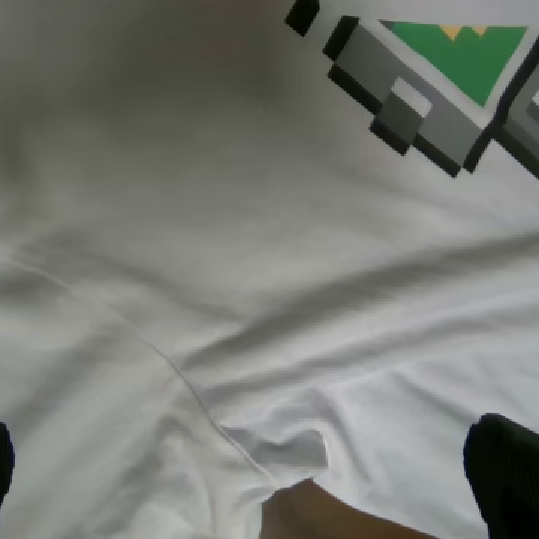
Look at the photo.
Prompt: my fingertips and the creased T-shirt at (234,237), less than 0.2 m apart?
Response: Yes.

